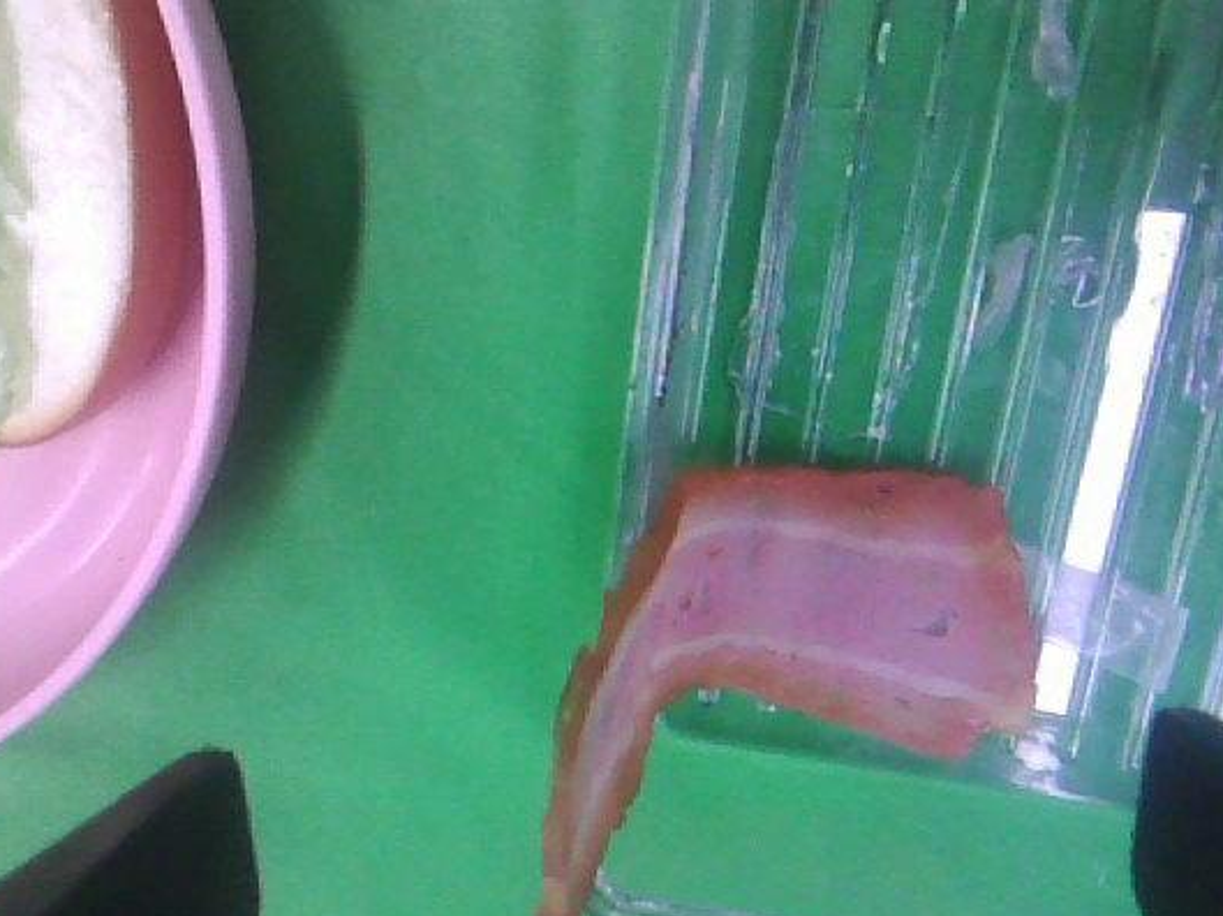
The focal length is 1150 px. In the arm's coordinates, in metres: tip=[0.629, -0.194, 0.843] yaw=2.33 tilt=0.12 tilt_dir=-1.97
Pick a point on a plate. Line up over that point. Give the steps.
Plate: pixel (58, 537)
Where the gripper would land: (685, 591)
Gap right in the image ≈ -0.110 m
Gap up in the image ≈ 0.003 m
Image right, in the arm's axes = (cos(yaw), sin(yaw)) = (cos(2.33), sin(2.33)) = (-0.688, 0.725)
Image up, in the arm's axes = (-sin(yaw), cos(yaw)) = (-0.725, -0.688)
Move = gap right × image right + gap up × image up = -0.110 × (-0.688, 0.725) + 0.003 × (-0.725, -0.688) = (0.074, -0.082) m
New position = tip + move = (0.629, -0.194) + (0.074, -0.082) = (0.703, -0.276) m
Length of the move = √(0.074² + (-0.082)²) = 0.110 m
Already lined up (within 0.02 m)? 0.110 ≥ 0.02, so no
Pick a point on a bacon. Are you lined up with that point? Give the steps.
Bacon: pixel (854, 600)
Where the gripper would land: (685, 591)
Gap right in the image ≈ 0.029 m
Gap up in the image ≈ -0.004 m
Image right, in the arm's axes = (cos(yaw), sin(yaw)) = (cos(2.33), sin(2.33)) = (-0.688, 0.725)
Image up, in the arm's axes = (-sin(yaw), cos(yaw)) = (-0.725, -0.688)
Move = gap right × image right + gap up × image up = 0.029 × (-0.688, 0.725) + (-0.004) × (-0.725, -0.688) = (-0.017, 0.024) m
New position = tip + move = (0.629, -0.194) + (-0.017, 0.024) = (0.612, -0.170) m
Length of the move = √((-0.017)² + 0.024²) = 0.029 m
Lined up (within 0.02 m)? 0.029 ≥ 0.02, so no
